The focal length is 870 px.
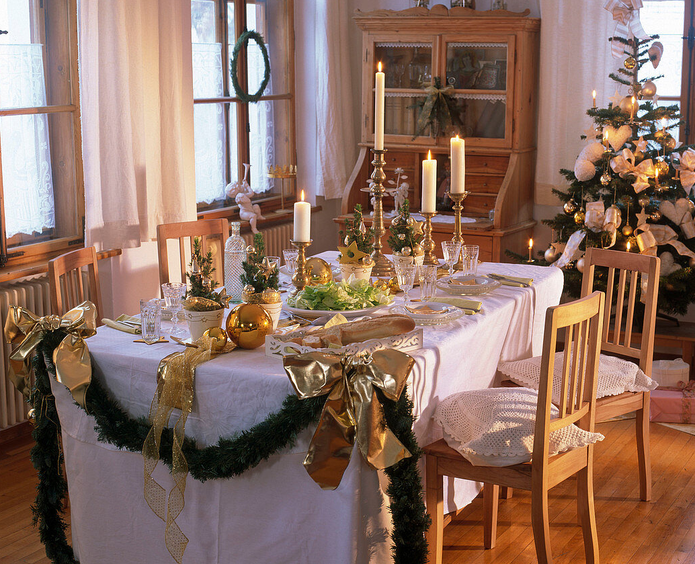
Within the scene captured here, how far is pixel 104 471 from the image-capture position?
7.40 ft

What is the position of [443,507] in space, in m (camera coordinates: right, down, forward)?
(0.28, 0.65, 2.49)

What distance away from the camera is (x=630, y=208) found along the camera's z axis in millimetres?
3930

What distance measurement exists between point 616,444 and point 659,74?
1.93 meters

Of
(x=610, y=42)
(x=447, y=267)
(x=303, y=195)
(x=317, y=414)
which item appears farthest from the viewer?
(x=610, y=42)

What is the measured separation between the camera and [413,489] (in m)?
1.98

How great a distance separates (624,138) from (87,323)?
8.46 ft

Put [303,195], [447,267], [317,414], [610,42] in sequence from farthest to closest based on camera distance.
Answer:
[610,42] > [447,267] > [303,195] > [317,414]

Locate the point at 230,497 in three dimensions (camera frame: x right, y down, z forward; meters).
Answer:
(-0.28, 0.52, 2.11)

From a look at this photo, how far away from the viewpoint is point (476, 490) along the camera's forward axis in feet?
8.93

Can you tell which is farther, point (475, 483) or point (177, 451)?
point (475, 483)

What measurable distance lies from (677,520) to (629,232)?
4.63 ft

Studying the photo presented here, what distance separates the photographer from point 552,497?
3.04 m

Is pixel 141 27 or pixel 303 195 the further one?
pixel 141 27

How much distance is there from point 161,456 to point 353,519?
19.8 inches

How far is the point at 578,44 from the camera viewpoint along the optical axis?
4333mm

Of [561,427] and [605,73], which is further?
[605,73]

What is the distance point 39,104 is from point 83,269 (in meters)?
0.70

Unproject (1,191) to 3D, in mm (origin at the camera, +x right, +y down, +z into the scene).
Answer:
(-1336, -351, 3350)

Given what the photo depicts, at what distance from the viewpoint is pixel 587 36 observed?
4.31 m

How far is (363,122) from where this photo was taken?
189 inches

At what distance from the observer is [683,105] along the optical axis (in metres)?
4.38

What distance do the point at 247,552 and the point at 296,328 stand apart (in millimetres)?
577
